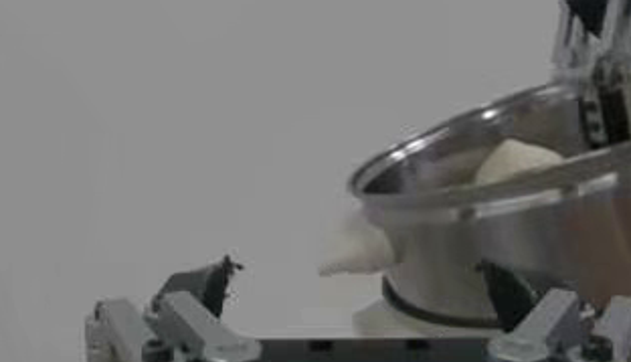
distance from camera to the spot at <235, 284>?
~71.8 cm
Let me check the distance from the spot at <425, 120> to the spot at <17, 187>.
~43.4 cm
whether the spot at <17, 187> is farther from the viewer than the spot at <425, 120>
nope
Give the depth of the spot at <43, 67> relative to the camera.
~64.4 cm
Depth of the spot at <265, 286> from the viewer?
~72.6 cm
Where along the depth axis is the spot at <379, 120>, counting from the camera?
~73.8 cm
Checking: how far is the spot at <81, 249> from my camera right now?
~67.5 cm
Next, the distance between the spot at <265, 286> and the spot at <81, 249>.
~19.3 cm
